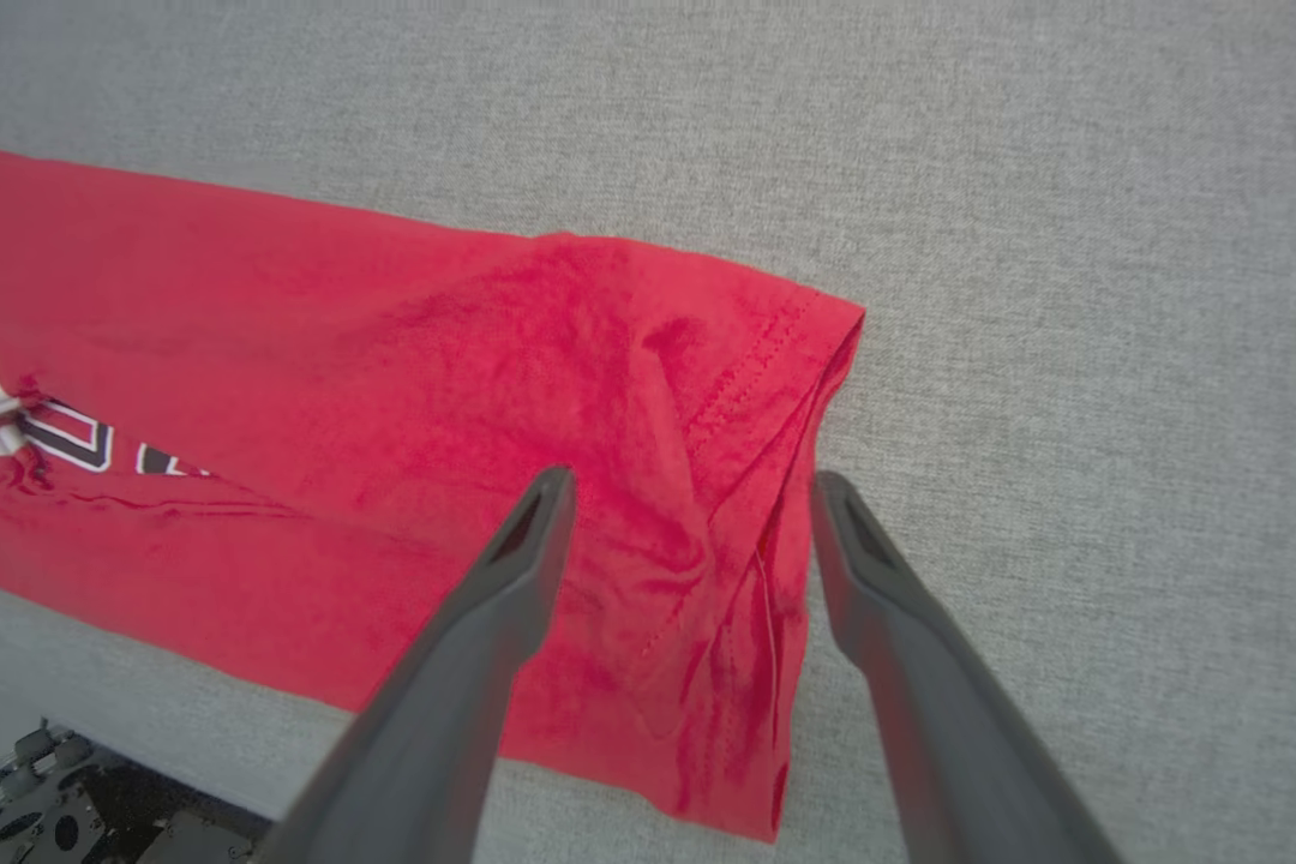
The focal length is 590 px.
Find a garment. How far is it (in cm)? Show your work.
Position in the image: (381, 361)
Edges: (305, 696), (384, 214)
Apparent size = √((384 − 305)² + (696 − 214)²) = 488 px
Real size ≈ 15.3 cm
Distance = focal length × real size / apparent size = 590 × 15.3 / 488 = 18.5 cm
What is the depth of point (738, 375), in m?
0.151
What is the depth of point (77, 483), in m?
0.204
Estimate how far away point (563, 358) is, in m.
0.161
